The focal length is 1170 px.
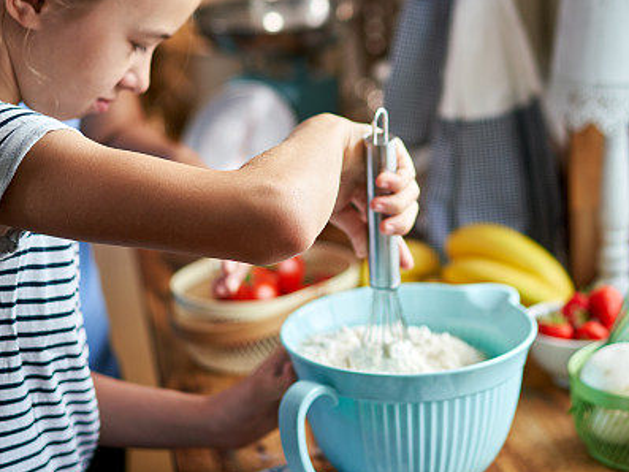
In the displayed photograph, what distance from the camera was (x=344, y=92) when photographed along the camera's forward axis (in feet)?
8.23

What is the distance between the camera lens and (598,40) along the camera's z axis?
1291 mm

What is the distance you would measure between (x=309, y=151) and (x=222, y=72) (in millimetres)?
1816

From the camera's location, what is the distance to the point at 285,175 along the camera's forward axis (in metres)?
0.83

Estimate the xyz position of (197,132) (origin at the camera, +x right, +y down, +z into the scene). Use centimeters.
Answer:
(-20, -18, 200)

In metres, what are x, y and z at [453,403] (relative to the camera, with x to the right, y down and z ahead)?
(0.12, 0.14, 0.99)

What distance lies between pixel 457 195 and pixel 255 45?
864 millimetres

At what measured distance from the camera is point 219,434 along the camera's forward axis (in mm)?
1166

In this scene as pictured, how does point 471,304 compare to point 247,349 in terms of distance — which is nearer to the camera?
point 471,304

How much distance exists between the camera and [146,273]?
1.81m

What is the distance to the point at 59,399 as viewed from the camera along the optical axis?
982 millimetres

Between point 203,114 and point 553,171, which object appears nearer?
point 553,171

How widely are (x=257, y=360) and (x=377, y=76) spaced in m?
0.99

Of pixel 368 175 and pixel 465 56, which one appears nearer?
pixel 368 175

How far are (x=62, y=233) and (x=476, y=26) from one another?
89cm

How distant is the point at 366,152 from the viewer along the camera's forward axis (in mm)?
953

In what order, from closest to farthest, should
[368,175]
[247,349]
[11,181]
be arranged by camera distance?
[11,181] → [368,175] → [247,349]

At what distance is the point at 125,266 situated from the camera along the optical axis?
2.81m

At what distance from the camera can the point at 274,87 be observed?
2.34 metres

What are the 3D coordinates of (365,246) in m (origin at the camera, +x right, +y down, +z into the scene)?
(0.05, 0.01, 1.05)

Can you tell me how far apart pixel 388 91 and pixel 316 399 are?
725 millimetres

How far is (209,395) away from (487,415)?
0.34 meters

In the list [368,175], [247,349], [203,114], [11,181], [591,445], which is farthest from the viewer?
[203,114]
